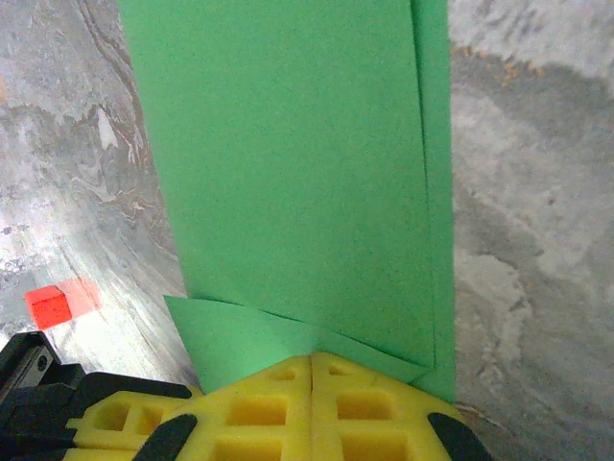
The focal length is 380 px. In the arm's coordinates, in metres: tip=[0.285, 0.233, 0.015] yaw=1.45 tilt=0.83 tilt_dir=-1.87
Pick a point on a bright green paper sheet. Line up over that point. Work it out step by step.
Bright green paper sheet: at (293, 129)
Spot straight below the gripper: (318, 369)
Offset right in the image ~ -0.003 m
Offset up in the image ~ 0.059 m
Image right, in the arm's axes = (cos(yaw), sin(yaw)) = (cos(1.45), sin(1.45)) = (0.121, 0.993)
Image up, in the arm's axes = (-sin(yaw), cos(yaw)) = (-0.993, 0.121)
Move = offset right * image right + offset up * image up = -0.003 * (0.121, 0.993) + 0.059 * (-0.993, 0.121) = (-0.059, 0.004) m
Target = tip + move = (0.285, 0.233) + (-0.059, 0.004) = (0.226, 0.237) m
Distance to move = sqrt((-0.059)**2 + 0.004**2) = 0.059 m
Lined up before moving (within 0.02 m)? 0.059 >= 0.02, so no
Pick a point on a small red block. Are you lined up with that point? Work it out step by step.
Small red block: at (48, 304)
Spot straight below the gripper: (318, 369)
Offset right in the image ~ -0.376 m
Offset up in the image ~ -0.120 m, after correcting for the viewing angle (in raw pixels, the point is above the landing spot)
Image right, in the arm's axes = (cos(yaw), sin(yaw)) = (cos(1.45), sin(1.45)) = (0.121, 0.993)
Image up, in the arm's axes = (-sin(yaw), cos(yaw)) = (-0.993, 0.121)
Move = offset right * image right + offset up * image up = -0.376 * (0.121, 0.993) + (-0.120) * (-0.993, 0.121) = (0.074, -0.388) m
Target = tip + move = (0.285, 0.233) + (0.074, -0.388) = (0.359, -0.155) m
Distance to move = sqrt(0.074**2 + (-0.388)**2) = 0.395 m
Lined up (within 0.02 m)? 0.395 >= 0.02, so no
